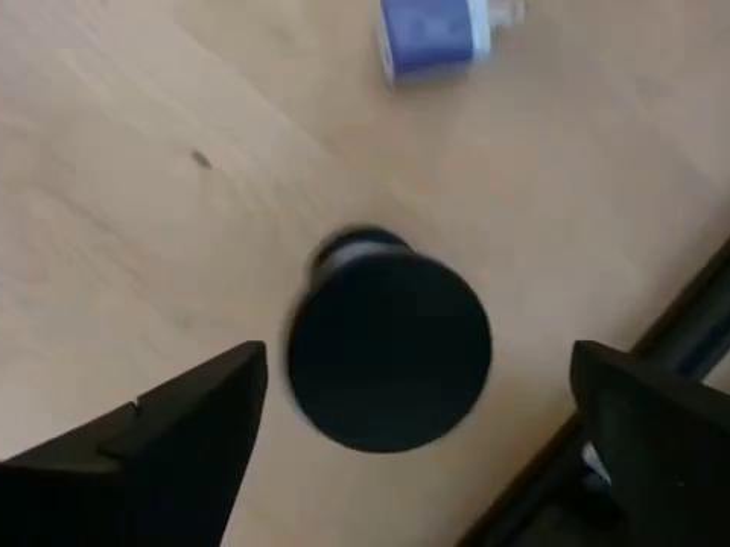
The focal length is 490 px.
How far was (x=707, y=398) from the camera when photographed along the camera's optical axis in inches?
2.94

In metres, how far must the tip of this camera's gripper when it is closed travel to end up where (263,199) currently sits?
0.116

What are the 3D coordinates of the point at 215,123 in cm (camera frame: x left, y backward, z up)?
(5.9, -19.4, 5.9)

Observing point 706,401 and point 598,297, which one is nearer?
point 706,401

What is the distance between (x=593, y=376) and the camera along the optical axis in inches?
3.80

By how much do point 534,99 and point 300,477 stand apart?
19.3cm

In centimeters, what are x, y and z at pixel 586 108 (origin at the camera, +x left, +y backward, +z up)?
(-9.3, -20.5, 7.0)

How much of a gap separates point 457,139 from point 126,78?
0.132 metres

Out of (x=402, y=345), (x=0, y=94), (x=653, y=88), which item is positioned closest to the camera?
(x=402, y=345)

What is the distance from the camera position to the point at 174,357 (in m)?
0.207

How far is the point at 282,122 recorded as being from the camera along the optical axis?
19.6 centimetres

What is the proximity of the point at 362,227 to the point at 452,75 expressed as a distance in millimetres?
71

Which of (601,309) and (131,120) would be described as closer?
(131,120)

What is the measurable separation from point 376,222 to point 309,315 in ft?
0.379

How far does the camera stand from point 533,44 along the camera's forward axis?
20.0 centimetres

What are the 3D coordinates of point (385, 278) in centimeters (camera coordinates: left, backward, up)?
(-0.4, -9.4, -0.1)

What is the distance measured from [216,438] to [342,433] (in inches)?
1.09

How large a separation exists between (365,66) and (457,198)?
0.213 feet

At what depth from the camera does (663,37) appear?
20.3 centimetres

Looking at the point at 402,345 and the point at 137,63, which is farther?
the point at 137,63

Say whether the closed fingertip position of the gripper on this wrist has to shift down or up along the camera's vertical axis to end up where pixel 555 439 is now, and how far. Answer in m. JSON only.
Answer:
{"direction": "down", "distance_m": 0.059}

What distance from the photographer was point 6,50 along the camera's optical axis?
0.184m

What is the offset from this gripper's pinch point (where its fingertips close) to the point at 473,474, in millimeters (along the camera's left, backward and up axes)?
(-39, -117, -74)

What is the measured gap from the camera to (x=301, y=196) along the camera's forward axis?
0.201 meters

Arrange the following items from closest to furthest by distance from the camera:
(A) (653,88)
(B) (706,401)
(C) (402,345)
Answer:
1. (B) (706,401)
2. (C) (402,345)
3. (A) (653,88)

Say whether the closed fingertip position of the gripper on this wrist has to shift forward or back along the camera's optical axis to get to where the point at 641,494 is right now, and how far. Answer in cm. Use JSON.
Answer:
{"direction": "back", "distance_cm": 2.6}

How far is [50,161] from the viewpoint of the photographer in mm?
191
